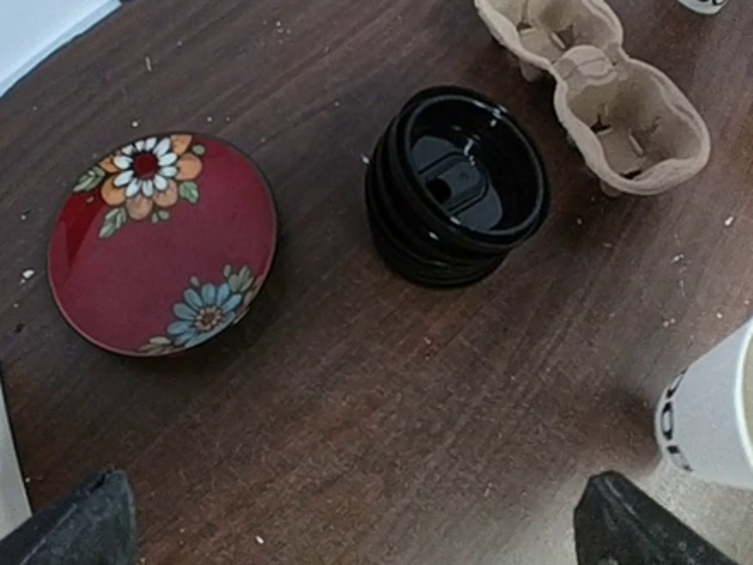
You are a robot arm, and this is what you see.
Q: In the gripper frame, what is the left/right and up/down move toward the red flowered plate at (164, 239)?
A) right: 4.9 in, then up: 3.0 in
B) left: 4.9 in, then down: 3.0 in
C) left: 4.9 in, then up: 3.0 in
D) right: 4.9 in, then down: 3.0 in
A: B
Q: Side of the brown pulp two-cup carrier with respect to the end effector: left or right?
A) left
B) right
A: B
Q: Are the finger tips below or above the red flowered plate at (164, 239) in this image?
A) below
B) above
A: A
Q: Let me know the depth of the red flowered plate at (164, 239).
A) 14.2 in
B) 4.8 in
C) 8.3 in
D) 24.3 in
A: A
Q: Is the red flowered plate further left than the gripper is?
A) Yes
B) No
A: A
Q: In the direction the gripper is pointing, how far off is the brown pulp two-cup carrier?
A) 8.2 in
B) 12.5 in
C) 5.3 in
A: B
